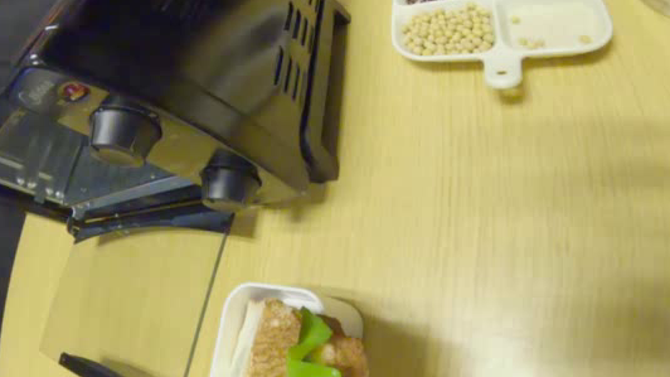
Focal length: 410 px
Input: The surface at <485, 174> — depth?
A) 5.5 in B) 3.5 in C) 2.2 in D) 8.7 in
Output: D)
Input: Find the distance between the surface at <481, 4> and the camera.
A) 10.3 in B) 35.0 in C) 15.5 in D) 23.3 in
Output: A)
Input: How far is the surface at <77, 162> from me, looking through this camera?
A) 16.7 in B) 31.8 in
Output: A)
